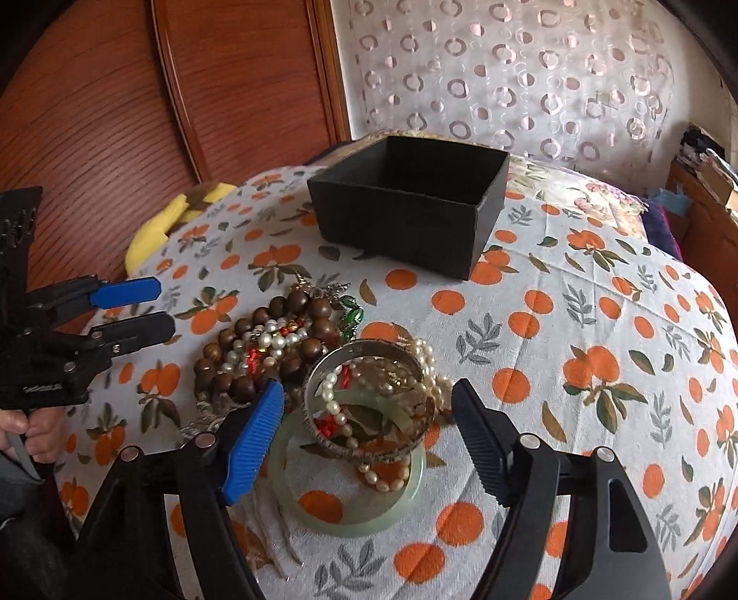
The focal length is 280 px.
Question: Which one is less deep in the scene, the surface at (458,352) or the surface at (503,253)?
Answer: the surface at (458,352)

Question: Measured from the camera, is the surface at (270,127) farther than the surface at (242,506)?
Answer: yes

Question: how much farther is the surface at (473,188) compared to the surface at (160,459)
I need it in millimeters.
Answer: 177 mm

Question: how far away is the surface at (199,156) from the camera in this shot
I need it in millimeters.
Answer: 668 mm

